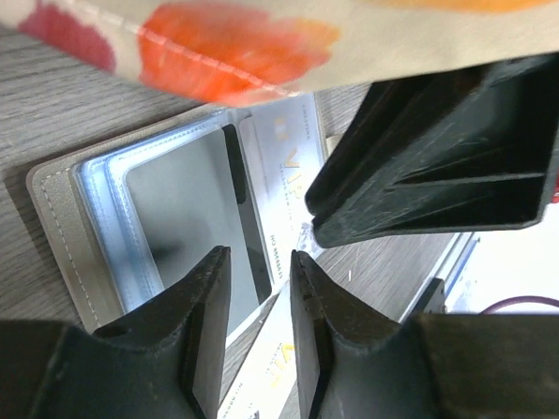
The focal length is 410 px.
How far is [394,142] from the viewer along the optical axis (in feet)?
0.434

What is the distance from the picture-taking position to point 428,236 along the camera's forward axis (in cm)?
42.6

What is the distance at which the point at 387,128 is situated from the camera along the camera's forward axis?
0.136 m

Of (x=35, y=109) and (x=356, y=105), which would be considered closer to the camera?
(x=35, y=109)

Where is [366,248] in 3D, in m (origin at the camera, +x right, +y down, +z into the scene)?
(0.065, 0.030, 0.308)

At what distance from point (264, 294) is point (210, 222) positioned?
5.5 centimetres

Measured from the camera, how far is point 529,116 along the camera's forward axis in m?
0.126

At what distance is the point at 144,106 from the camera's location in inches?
5.70

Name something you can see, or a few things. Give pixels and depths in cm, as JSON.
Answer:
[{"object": "dark card", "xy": [182, 202], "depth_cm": 15.5}, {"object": "white VIP card", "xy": [280, 165], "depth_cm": 19.6}]

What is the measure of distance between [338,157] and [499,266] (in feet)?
1.915

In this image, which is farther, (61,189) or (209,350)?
(61,189)

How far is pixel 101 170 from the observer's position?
5.10 inches

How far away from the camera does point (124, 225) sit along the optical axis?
0.456 feet

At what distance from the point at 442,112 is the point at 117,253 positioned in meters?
0.114

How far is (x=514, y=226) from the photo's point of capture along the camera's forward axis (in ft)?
0.471

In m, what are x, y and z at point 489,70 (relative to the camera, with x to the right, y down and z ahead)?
(0.055, -0.036, 0.107)

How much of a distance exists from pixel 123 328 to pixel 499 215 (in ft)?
0.430

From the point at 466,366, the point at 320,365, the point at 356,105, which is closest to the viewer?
the point at 466,366
